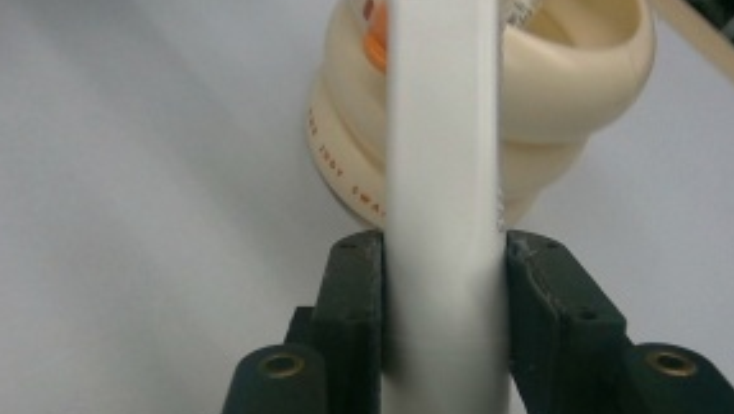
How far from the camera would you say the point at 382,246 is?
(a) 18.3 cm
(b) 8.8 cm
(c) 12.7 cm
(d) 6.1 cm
b

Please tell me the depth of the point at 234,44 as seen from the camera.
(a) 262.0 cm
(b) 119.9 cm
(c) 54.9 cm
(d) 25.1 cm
d

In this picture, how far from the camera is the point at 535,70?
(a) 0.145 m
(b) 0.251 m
a

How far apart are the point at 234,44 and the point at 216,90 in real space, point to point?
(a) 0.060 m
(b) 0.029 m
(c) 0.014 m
b

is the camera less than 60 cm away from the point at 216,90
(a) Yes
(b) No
a

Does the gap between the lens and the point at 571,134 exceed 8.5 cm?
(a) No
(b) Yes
b

